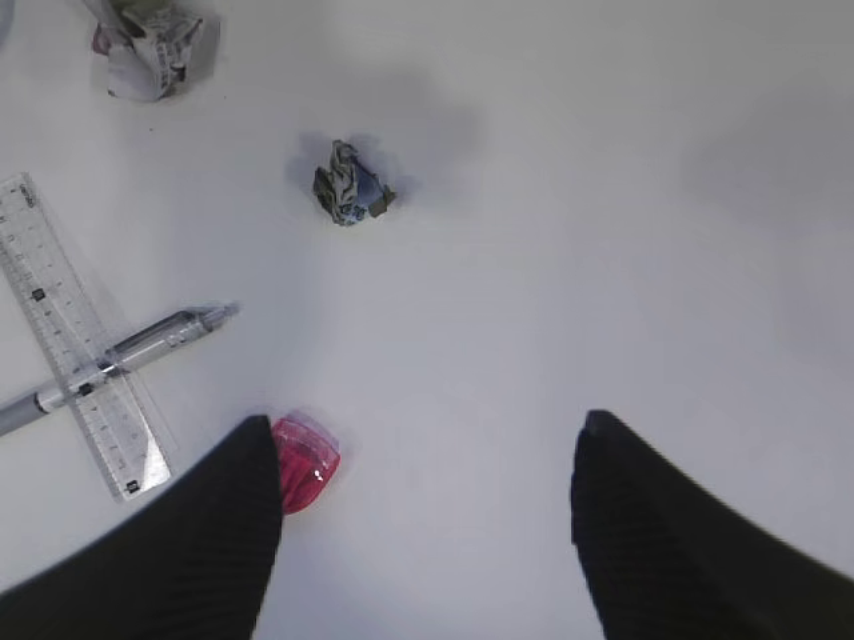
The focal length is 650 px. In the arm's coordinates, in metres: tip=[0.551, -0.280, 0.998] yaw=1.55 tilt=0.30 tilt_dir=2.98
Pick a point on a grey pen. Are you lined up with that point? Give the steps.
Grey pen: pixel (188, 326)
Going straight down, the gripper lands at: (396, 292)
Gap right in the image: about -0.099 m
Gap up in the image: about -0.015 m
Image right, in the arm's axes = (cos(yaw), sin(yaw)) = (cos(1.55), sin(1.55)) = (0.021, 1.000)
Image up, in the arm's axes = (-sin(yaw), cos(yaw)) = (-1.000, 0.021)
Move = gap right * image right + gap up * image up = -0.099 * (0.021, 1.000) + (-0.015) * (-1.000, 0.021) = (0.013, -0.099) m
Target = tip + move = (0.551, -0.280) + (0.013, -0.099) = (0.564, -0.379) m
Distance to move = sqrt(0.013^2 + (-0.099)^2) = 0.100 m
Lined up (within 0.02 m)? 0.100 >= 0.02, so no
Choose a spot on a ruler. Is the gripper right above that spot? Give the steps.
Ruler: pixel (67, 326)
Going straight down, the gripper lands at: (396, 292)
Gap right in the image: about -0.156 m
Gap up in the image: about -0.015 m
Image right, in the arm's axes = (cos(yaw), sin(yaw)) = (cos(1.55), sin(1.55)) = (0.021, 1.000)
Image up, in the arm's axes = (-sin(yaw), cos(yaw)) = (-1.000, 0.021)
Move = gap right * image right + gap up * image up = -0.156 * (0.021, 1.000) + (-0.015) * (-1.000, 0.021) = (0.012, -0.156) m
Target = tip + move = (0.551, -0.280) + (0.012, -0.156) = (0.563, -0.436) m
Distance to move = sqrt(0.012^2 + (-0.156)^2) = 0.156 m
Lined up (within 0.02 m)? 0.156 >= 0.02, so no
